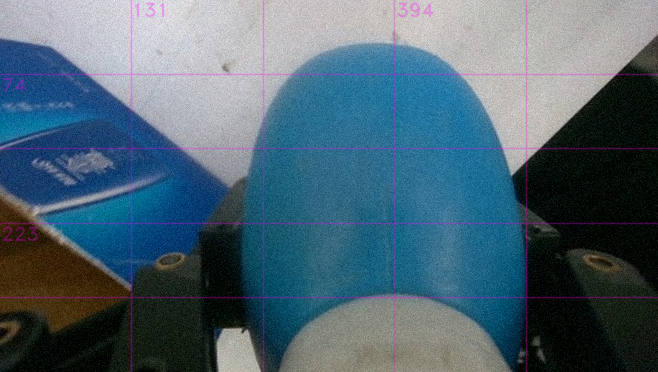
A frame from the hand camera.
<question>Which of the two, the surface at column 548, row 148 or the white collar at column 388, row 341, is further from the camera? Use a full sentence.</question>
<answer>In terms of distance to the camera, between the surface at column 548, row 148 and the white collar at column 388, row 341 the larger belongs to the surface at column 548, row 148.</answer>
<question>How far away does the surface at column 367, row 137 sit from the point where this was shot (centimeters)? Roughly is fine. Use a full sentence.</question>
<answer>The surface at column 367, row 137 is at a depth of 7 centimetres.</answer>
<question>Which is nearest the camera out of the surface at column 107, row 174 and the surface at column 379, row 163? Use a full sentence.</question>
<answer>In the depth comparison of the surface at column 107, row 174 and the surface at column 379, row 163, the closer one is the surface at column 379, row 163.</answer>
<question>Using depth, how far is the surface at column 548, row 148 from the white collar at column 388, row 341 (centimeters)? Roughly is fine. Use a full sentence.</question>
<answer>As the crow flies, the surface at column 548, row 148 to the white collar at column 388, row 341 is 43 centimetres.</answer>
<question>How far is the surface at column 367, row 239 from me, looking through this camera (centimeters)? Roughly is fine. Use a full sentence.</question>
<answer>The distance between the lens and the surface at column 367, row 239 is 7 centimetres.</answer>
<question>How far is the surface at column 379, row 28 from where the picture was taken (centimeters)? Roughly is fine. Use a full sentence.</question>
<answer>Seen from the camera, the surface at column 379, row 28 lies at a depth of 28 centimetres.</answer>
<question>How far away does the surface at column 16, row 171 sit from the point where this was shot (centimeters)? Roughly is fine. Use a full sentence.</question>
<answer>In camera coordinates, the surface at column 16, row 171 has a depth of 17 centimetres.</answer>
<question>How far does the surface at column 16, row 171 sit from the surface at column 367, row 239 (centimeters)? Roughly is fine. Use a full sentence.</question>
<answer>Going straight from the surface at column 367, row 239 to the surface at column 16, row 171 covers 19 centimetres.</answer>
